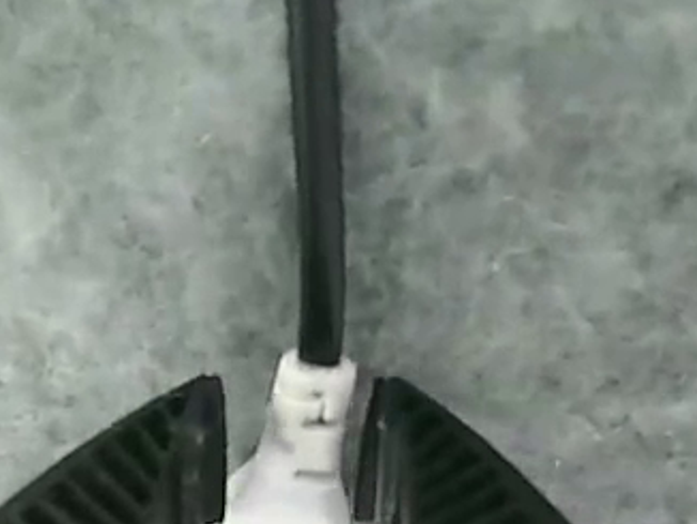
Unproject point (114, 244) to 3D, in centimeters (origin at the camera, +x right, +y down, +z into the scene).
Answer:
(-2.9, -0.2, 12.0)

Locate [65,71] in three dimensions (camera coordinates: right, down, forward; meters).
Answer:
(-0.033, -0.022, 0.110)

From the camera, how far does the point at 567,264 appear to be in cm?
12.2

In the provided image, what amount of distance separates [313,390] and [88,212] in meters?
0.04

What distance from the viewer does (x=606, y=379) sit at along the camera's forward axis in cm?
13.0

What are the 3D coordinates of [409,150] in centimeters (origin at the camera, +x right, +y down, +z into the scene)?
(0.7, -1.3, 11.5)

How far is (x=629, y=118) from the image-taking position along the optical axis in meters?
0.11

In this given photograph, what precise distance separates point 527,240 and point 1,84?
66 mm

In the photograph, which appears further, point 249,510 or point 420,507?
point 249,510

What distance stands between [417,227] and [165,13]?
0.04 metres

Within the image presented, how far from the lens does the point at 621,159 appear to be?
116 millimetres

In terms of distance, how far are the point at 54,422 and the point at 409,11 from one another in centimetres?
7.3

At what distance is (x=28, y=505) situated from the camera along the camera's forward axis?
0.324 ft

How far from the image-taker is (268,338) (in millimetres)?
126

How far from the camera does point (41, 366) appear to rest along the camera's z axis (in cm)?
12.8

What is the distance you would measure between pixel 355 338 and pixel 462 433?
0.02 metres

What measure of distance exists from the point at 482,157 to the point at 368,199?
14 mm

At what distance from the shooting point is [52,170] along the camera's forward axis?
4.54 inches

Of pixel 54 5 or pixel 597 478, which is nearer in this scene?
pixel 54 5

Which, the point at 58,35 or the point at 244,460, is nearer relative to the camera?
the point at 58,35

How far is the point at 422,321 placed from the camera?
12.5 cm
